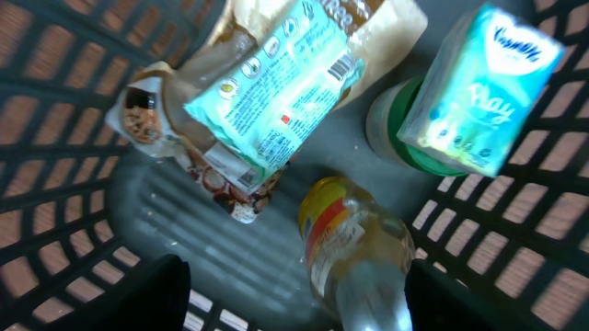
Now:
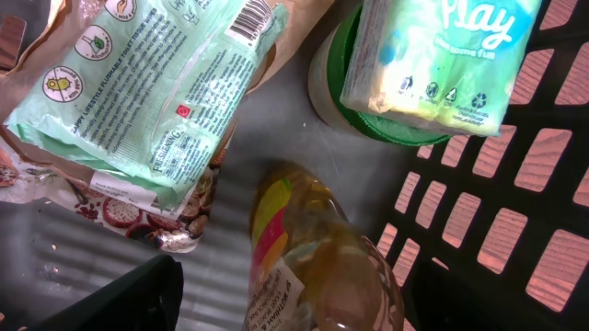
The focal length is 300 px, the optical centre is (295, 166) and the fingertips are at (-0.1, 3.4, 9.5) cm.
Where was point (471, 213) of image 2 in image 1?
[470, 234]
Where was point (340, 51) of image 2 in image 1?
[403, 104]
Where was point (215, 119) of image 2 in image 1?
[303, 129]
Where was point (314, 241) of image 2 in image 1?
[367, 212]
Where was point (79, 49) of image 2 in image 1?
[243, 70]
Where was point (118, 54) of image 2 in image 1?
[260, 76]
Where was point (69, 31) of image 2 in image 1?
[224, 54]
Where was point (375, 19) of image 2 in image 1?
[430, 92]
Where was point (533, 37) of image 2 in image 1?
[529, 121]
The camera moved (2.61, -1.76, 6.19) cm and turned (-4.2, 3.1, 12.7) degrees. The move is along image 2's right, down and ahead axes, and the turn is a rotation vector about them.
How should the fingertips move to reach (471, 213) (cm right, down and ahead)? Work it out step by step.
In image 1: (470, 234)
Lens distortion: small
Without the rotation = (470, 234) rotated by (4.2, -3.1, -12.7) degrees = (455, 173)
Parallax in y = 173 - 213 = -40 px
Pixels from centre = 173 - 166 = 7 px
Depth = (focal length * move down - pixels from centre * move ahead) / parallax = (300 * (-1.76) - 7 * 6.19) / (-40) = (-528 - 43.33) / (-40) = -571.33 / (-40) = 14.3 cm
Right of the camera = (x - centre x) * depth / focal length = (471 - 295) * 14.3 / 300 = 8.4 cm
Down from the camera = (y - centre y) * depth / focal length = (213 - 166) * 14.3 / 300 = 2.2 cm
From the fingertips = (right, down, depth) - fingertips = (8.4, 2.2, 14.3) - (-0.1, 3.4, 9.5) = (8.5, -1.2, 4.8) cm
Would closing now pinch that exact spot? no
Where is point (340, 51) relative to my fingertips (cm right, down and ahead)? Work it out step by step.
In image 1: (403, 104)
Lens distortion: small
Without the rotation = (403, 104) rotated by (4.2, -3.1, -12.7) degrees = (369, 61)
Parallax in x = 369 - 340 = 29 px
Pixels from centre = 369 - 295 = 74 px
Depth = (focal length * move right - pixels from centre * move ahead) / parallax = (300 * 2.61 - 74 * 6.19) / 29 = (783 - 458.06) / 29 = 324.94 / 29 = 11.2 cm
Right of the camera = (x - centre x) * depth / focal length = (340 - 295) * 11.2 / 300 = 1.7 cm
Down from the camera = (y - centre y) * depth / focal length = (51 - 166) * 11.2 / 300 = -4.3 cm
From the fingertips = (right, down, depth) - fingertips = (1.7, -4.3, 11.2) - (-0.1, 3.4, 9.5) = (1.8, -7.7, 1.7) cm
Would closing now pinch that exact spot? no
